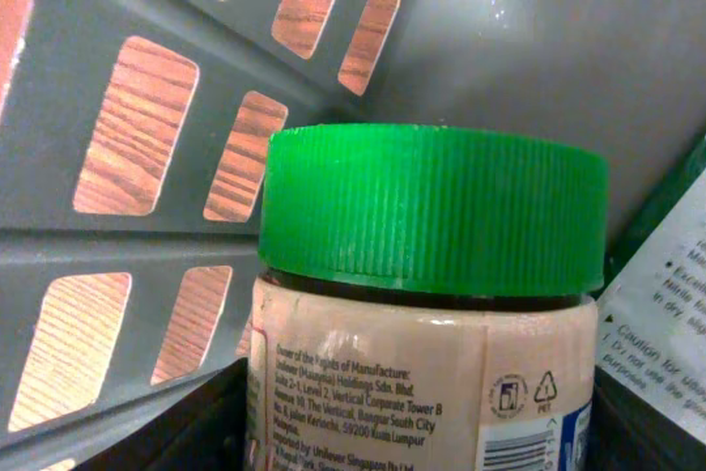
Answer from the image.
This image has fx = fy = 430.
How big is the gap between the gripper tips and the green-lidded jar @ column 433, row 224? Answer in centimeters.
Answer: 5.0
